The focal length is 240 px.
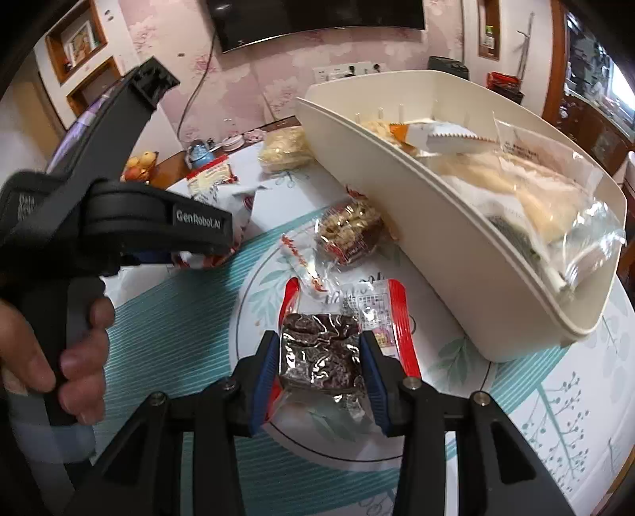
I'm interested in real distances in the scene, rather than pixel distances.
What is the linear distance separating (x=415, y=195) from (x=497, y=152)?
10.6 cm

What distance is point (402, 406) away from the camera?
67mm

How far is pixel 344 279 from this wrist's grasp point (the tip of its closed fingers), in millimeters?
62

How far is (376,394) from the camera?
7.8 centimetres

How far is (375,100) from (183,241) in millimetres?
295

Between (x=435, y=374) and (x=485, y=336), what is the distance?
0.039 m

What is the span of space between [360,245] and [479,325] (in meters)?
0.097

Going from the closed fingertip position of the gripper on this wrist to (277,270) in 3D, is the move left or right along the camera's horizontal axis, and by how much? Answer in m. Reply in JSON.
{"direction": "left", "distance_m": 0.034}

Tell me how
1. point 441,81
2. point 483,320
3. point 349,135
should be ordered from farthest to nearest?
point 441,81
point 349,135
point 483,320

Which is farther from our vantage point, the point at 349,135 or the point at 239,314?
the point at 239,314

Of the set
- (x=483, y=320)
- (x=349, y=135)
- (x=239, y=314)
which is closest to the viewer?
(x=483, y=320)

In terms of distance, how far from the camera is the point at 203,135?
965 millimetres

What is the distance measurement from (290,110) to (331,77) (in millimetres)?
282

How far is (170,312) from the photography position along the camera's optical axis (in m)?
0.192

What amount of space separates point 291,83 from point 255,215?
109.9 cm

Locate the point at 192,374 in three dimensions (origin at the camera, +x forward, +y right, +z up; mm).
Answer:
(158, -96, -78)

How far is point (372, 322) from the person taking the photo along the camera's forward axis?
4.89 inches

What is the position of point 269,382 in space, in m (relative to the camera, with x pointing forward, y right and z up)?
(0.091, -0.020, -0.044)

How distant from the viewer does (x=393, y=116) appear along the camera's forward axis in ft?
0.911

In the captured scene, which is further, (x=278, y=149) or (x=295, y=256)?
(x=278, y=149)

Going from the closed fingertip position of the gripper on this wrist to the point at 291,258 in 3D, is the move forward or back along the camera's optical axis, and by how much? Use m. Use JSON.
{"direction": "forward", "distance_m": 0.069}

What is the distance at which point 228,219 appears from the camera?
11.9cm

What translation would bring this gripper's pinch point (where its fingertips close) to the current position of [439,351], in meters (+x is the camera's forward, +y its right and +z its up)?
(0.009, 0.078, -0.014)

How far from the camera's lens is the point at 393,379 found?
7.9 cm

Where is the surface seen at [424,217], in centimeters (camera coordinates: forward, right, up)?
(12.8, 6.1, 3.2)

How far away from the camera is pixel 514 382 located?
0.113 m

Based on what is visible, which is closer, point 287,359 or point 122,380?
point 287,359
